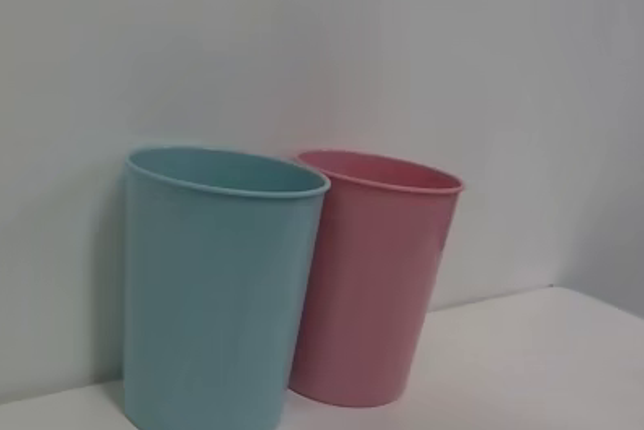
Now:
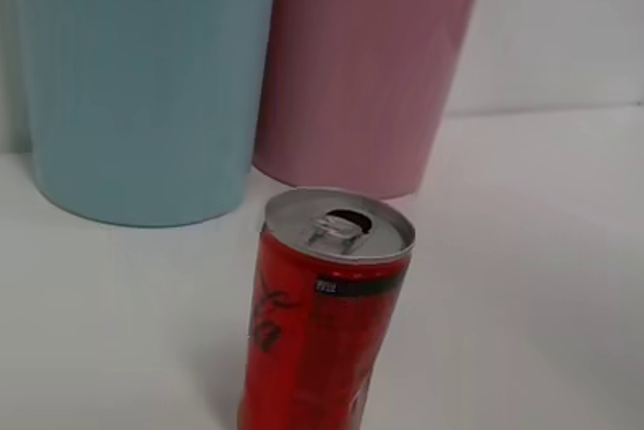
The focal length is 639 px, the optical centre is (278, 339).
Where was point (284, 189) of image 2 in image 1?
[310, 403]
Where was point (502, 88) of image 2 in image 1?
[450, 290]
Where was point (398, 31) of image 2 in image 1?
[391, 296]
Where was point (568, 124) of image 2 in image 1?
[503, 313]
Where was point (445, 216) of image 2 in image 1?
[429, 416]
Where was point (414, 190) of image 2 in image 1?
[402, 393]
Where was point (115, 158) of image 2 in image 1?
[201, 403]
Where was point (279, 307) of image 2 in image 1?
out of view
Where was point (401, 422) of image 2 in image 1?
out of view
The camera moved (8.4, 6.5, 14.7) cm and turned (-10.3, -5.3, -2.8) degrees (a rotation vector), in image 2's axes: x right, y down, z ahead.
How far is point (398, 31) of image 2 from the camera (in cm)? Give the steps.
Match in image 1: (391, 296)
Lens distortion: small
With the camera's turn undone = (391, 296) rotated by (10.3, 5.3, 2.8) degrees = (462, 183)
Disparity in y = 183 - 31 = 152 px
Pixels from centre = 183 - 339 = -156 px
Depth = (focal length · move down - pixels from centre · move ahead) / disparity = (639 · 6.5 - (-156) · 14.7) / 152 = (4153.5 - (-2293.2)) / 152 = 6446.7 / 152 = 42.4 cm
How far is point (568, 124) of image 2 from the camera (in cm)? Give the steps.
Match in image 1: (503, 313)
Lens distortion: small
With the camera's turn undone = (503, 313) rotated by (10.3, 5.3, 2.8) degrees = (582, 206)
Disparity in y = 206 - 124 = 82 px
Pixels from centre = 206 - 339 = -133 px
Depth = (focal length · move down - pixels from centre · move ahead) / disparity = (639 · 6.5 - (-133) · 14.7) / 82 = (4153.5 - (-1955.1)) / 82 = 6108.6 / 82 = 74.5 cm
